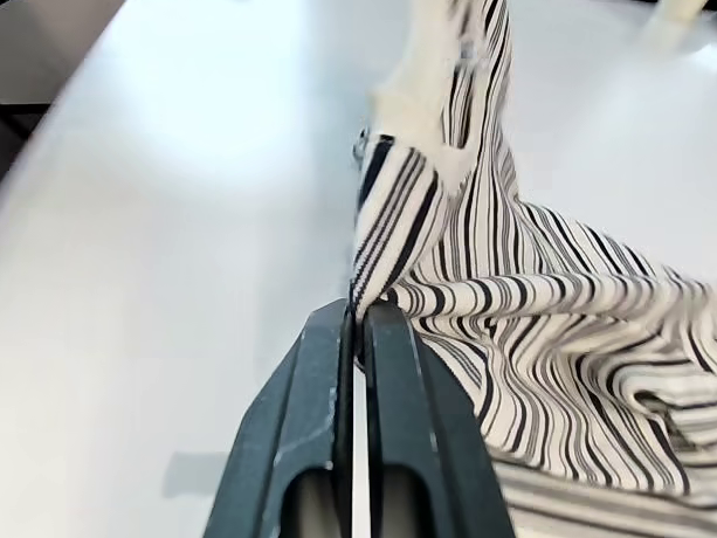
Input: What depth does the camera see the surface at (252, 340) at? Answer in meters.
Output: 0.199
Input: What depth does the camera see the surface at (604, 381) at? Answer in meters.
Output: 0.189
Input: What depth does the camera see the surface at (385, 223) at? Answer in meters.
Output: 0.097
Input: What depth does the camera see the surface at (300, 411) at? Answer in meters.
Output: 0.061
